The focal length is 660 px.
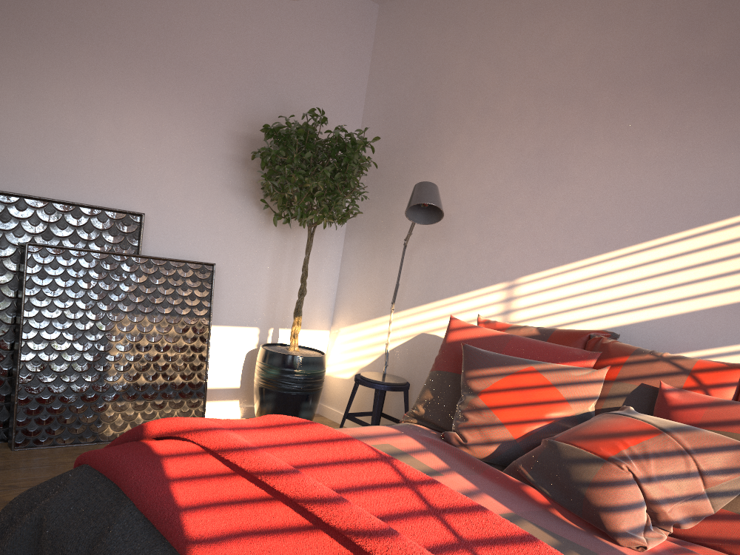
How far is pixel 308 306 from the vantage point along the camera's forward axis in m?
4.58

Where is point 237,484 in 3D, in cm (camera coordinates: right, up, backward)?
(-36, -56, -176)

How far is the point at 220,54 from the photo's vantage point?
3935mm

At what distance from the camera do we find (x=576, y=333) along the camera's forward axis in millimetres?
3031

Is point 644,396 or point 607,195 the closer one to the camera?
point 644,396

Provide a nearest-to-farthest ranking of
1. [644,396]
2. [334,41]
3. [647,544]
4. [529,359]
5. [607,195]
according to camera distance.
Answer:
[647,544] < [644,396] < [529,359] < [607,195] < [334,41]

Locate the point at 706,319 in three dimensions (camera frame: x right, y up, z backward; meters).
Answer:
(1.44, -0.18, -2.80)

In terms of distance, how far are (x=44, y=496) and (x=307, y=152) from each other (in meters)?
2.47

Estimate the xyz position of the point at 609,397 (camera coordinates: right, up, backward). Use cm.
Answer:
(97, -48, -263)

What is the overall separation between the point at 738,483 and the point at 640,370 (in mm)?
758

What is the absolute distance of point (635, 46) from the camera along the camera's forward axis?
3181 mm

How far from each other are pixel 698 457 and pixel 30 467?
9.15 ft

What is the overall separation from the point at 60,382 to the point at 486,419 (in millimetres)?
2182

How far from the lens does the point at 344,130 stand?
12.8ft

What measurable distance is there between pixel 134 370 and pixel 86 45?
1.71m

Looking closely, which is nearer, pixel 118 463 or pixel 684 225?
pixel 118 463

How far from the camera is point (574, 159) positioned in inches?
132

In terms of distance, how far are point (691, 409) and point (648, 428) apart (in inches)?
13.0

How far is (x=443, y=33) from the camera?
4.15 metres

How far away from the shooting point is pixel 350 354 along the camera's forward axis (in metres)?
4.54

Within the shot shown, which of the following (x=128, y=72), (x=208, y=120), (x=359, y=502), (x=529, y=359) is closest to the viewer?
(x=359, y=502)

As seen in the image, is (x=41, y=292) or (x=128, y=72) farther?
(x=128, y=72)

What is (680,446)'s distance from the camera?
6.47 feet
